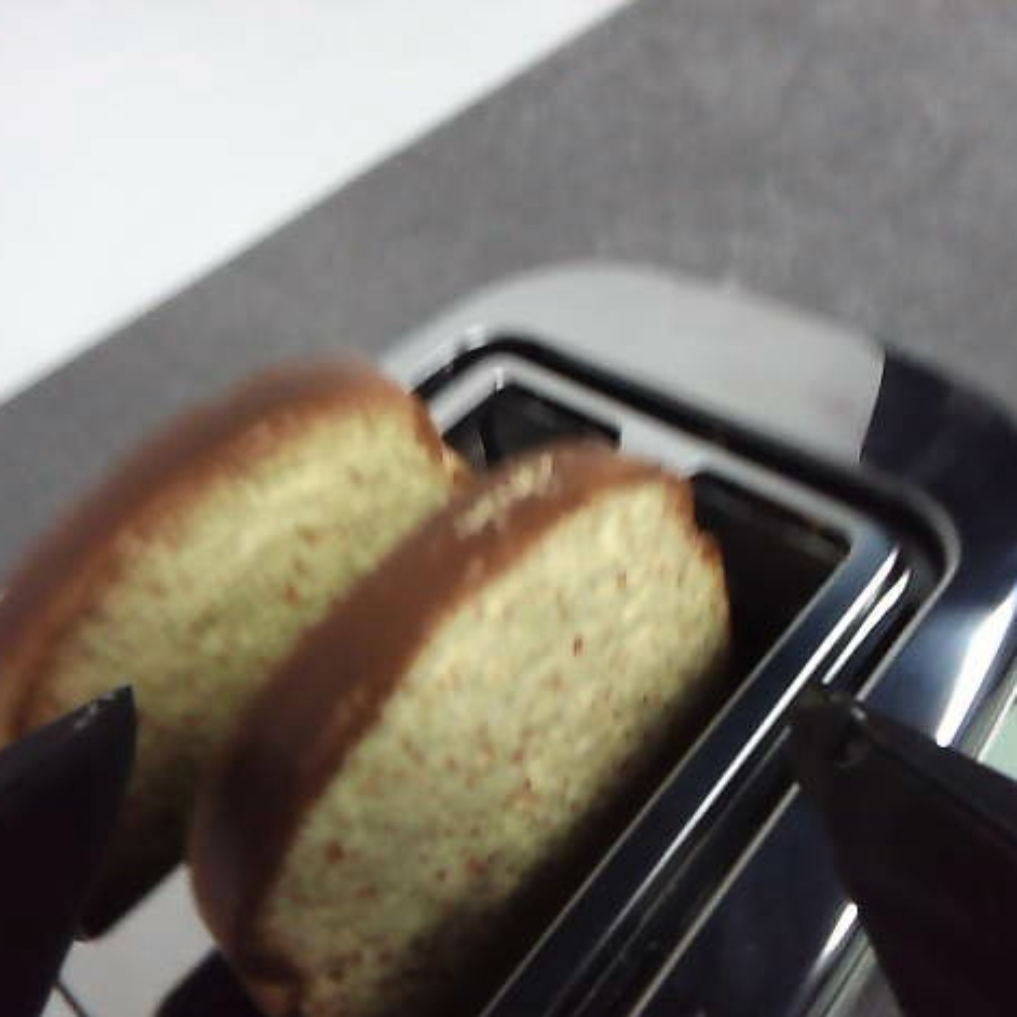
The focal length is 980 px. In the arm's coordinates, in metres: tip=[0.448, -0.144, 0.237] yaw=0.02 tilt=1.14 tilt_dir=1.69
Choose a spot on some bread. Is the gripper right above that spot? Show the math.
Bread: pixel (450, 735)
Where the gripper would land: (510, 827)
Error right in the image ~ -0.006 m
Error up in the image ~ 0.006 m
Image right, in the arm's axes = (cos(yaw), sin(yaw)) = (cos(0.02), sin(0.02)) = (1.000, 0.020)
Image up, in the arm's axes = (-sin(yaw), cos(yaw)) = (-0.020, 1.000)
Move = error right * image right + error up * image up = -0.006 * (1.000, 0.020) + 0.006 * (-0.020, 1.000) = (-0.006, 0.006) m
Target = tip + move = (0.448, -0.144) + (-0.006, 0.006) = (0.442, -0.138) m
Length of the move = sqrt((-0.006)**2 + 0.006**2) = 0.008 m
Lined up (within 0.02 m)? 0.008 < 0.02, so yes
